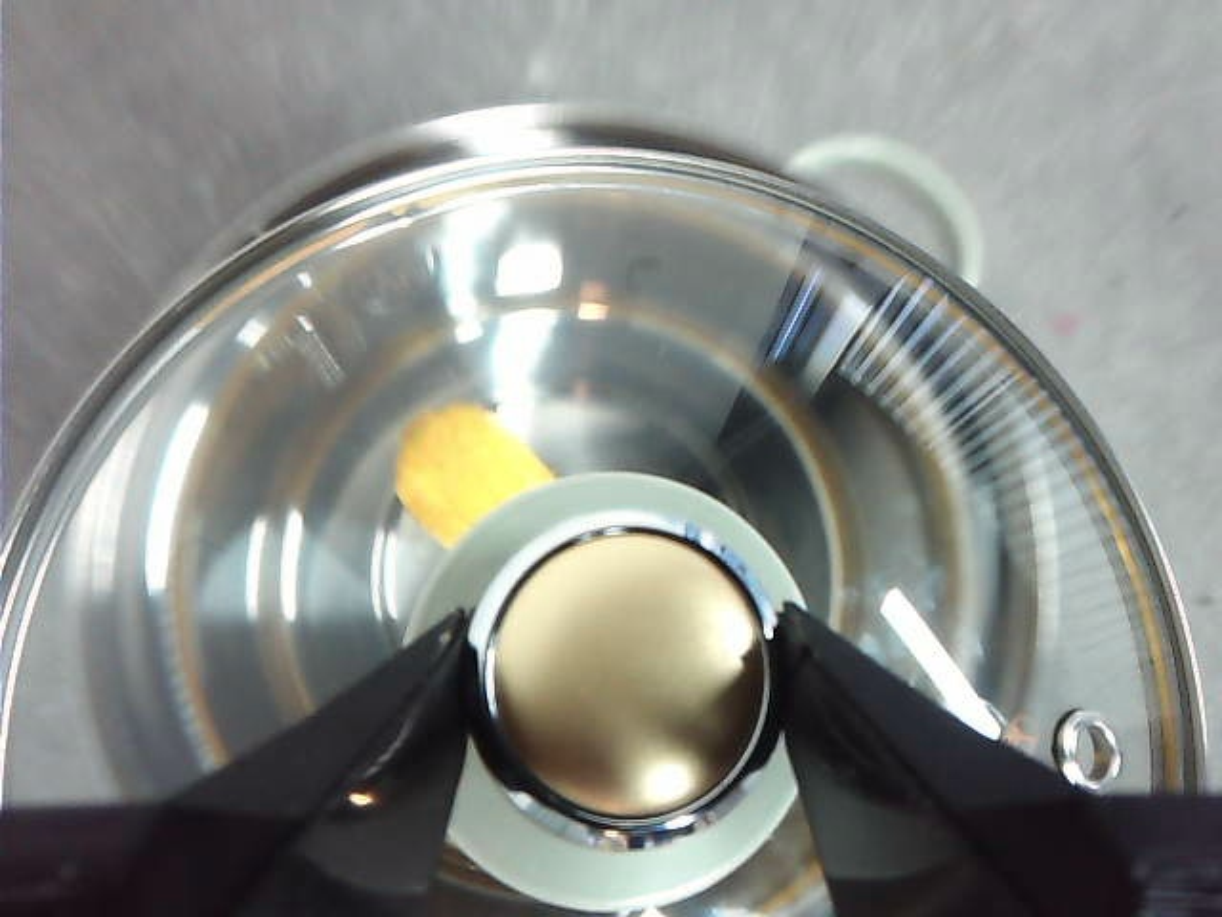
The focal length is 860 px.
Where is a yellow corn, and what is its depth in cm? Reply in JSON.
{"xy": [463, 469], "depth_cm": 27.7}
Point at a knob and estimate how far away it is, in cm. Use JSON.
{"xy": [625, 673], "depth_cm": 11.3}
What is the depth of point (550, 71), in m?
0.40
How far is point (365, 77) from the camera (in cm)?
38.7
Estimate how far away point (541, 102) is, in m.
0.40
